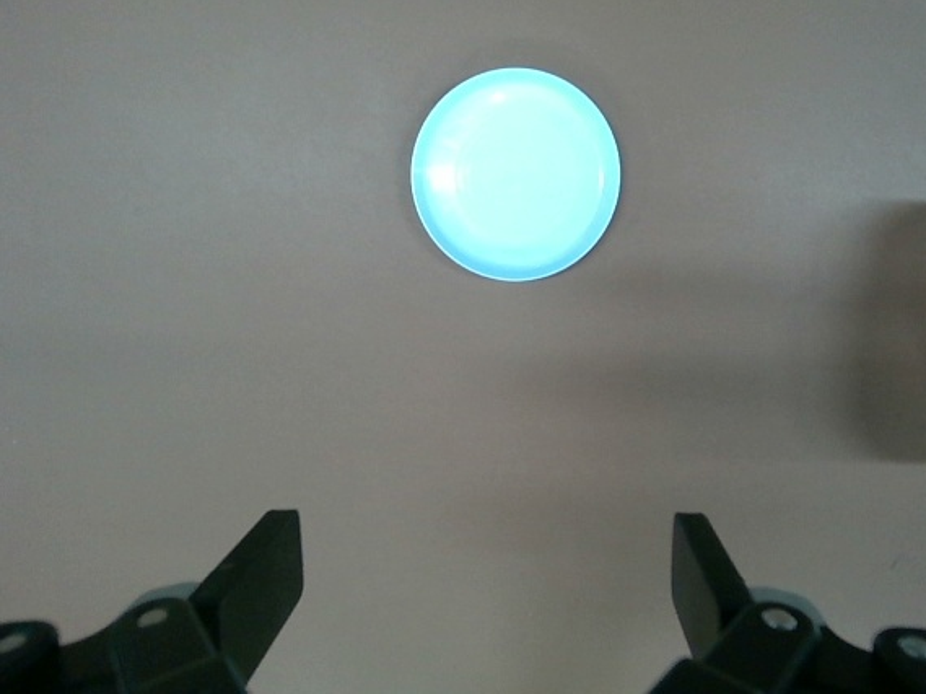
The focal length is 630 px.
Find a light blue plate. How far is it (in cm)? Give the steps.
Pixel: (516, 173)
Edge pixels: (515, 69), (515, 281)
Span in the image = 281 − 69 = 212 px
Actual span ≈ 18.6 cm
Depth = focal length × actual span / span in the image = 630 × 18.6 / 212 = 55.3 cm
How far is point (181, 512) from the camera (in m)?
0.616
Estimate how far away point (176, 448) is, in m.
0.606
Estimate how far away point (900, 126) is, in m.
0.578
